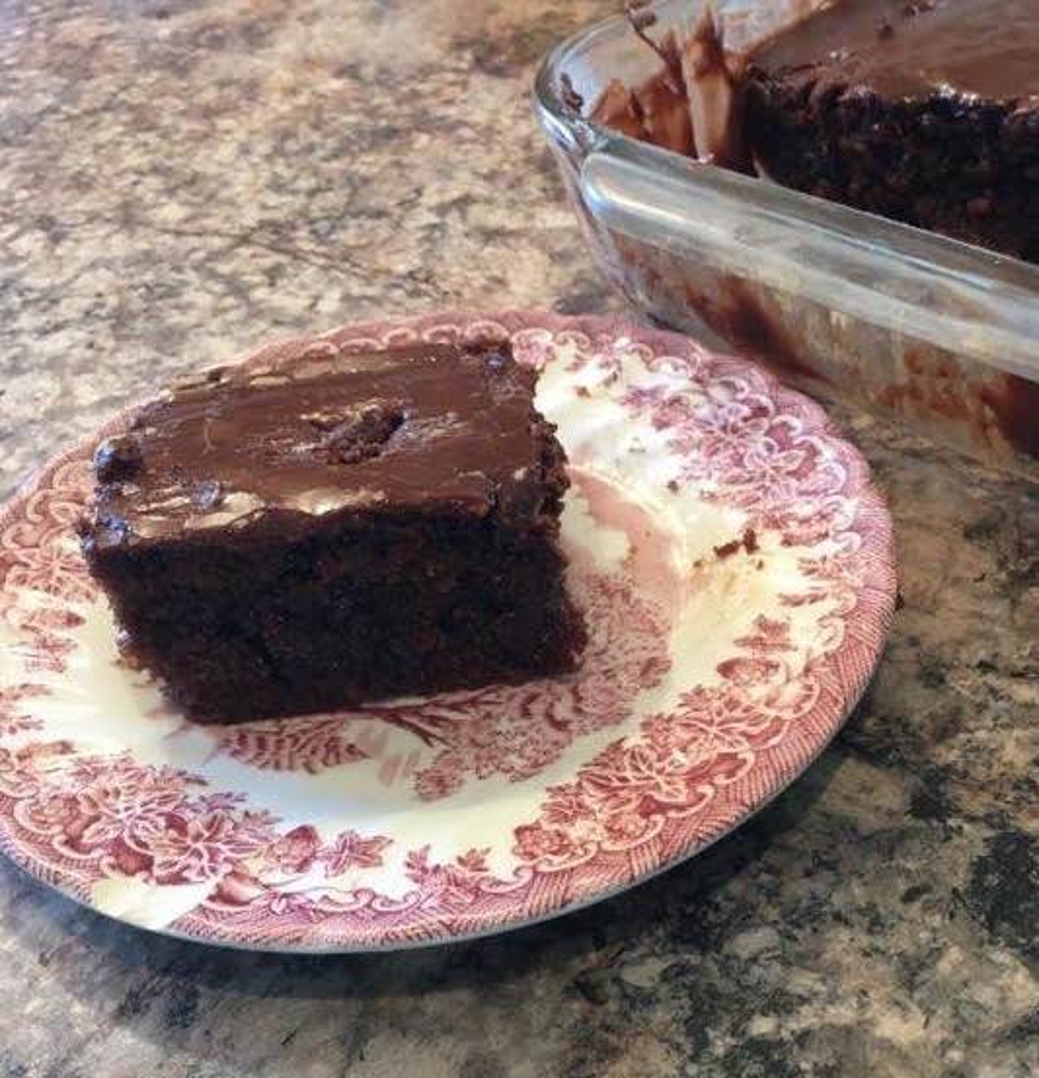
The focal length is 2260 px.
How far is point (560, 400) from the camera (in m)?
0.44
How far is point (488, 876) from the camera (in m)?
0.34
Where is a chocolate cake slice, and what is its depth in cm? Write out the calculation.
Position in the image: (336, 533)
Opposite edges: (86, 556), (558, 513)
Apparent span = √((558 - 86)² + (556 - 513)²) = 474 px
True span ≈ 8.0 cm
Depth = focal length × true span / apparent span = 2260 × 8.0 / 474 = 38.1 cm
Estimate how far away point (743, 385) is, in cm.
42.1
